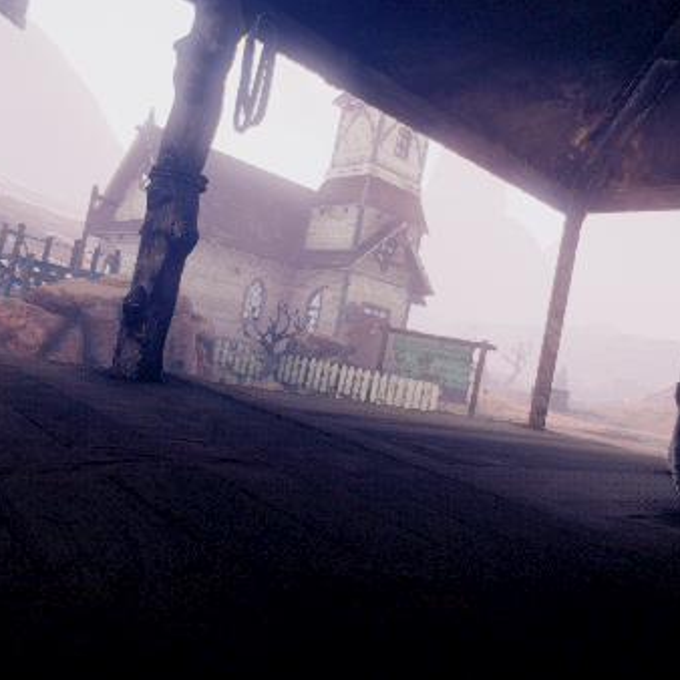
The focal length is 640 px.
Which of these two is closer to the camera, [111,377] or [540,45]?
[111,377]

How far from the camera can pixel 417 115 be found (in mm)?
5363

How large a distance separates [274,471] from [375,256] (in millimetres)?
28164

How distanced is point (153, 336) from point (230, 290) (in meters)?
26.3

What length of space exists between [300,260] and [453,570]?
29.8 meters

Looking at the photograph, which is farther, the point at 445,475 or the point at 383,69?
the point at 383,69

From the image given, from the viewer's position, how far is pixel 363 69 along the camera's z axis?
4.96 meters

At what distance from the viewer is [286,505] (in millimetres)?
1467

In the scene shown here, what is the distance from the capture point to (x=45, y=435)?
1.80 m

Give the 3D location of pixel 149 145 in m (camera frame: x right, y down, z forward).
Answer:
(-8.70, -9.03, 30.44)

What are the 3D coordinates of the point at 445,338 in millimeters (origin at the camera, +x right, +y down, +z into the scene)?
(2885, -37, 17163)

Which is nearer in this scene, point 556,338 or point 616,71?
point 616,71

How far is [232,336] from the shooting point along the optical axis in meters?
30.1

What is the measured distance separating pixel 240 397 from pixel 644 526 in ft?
7.24

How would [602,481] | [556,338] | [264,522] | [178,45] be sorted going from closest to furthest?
[264,522], [602,481], [178,45], [556,338]

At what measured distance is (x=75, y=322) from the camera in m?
11.4

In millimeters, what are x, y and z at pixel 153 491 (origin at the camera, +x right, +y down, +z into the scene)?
(-388, 319, 1415)

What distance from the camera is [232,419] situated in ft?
9.26

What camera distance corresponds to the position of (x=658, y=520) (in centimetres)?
233

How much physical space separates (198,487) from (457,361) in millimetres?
15813

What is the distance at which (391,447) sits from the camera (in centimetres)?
281

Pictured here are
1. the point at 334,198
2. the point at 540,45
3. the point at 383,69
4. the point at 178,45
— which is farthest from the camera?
the point at 334,198

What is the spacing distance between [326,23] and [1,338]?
8590mm
